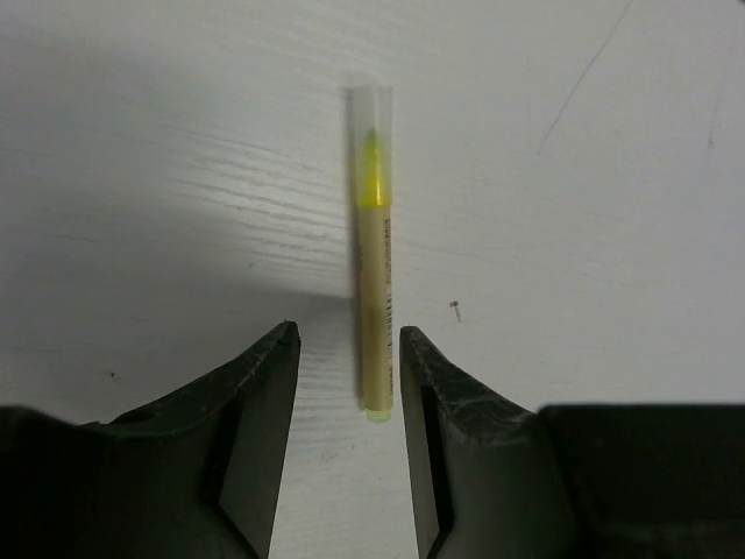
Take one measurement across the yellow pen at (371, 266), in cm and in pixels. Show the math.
True span ~ 11.9 cm
Opposite edges: (371, 85), (371, 419)
Span in pixels = 419 - 85 = 334 px
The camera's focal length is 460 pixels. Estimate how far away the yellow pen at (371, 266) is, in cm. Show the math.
Distance = focal length * true span / span in pixels = 460 * 11.9 / 334 = 16.4 cm
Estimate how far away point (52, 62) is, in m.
0.116
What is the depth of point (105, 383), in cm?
13.7
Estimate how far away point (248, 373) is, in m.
0.100
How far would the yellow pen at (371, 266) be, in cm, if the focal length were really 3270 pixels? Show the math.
Distance = focal length * true span / span in pixels = 3270 * 11.9 / 334 = 116.5 cm
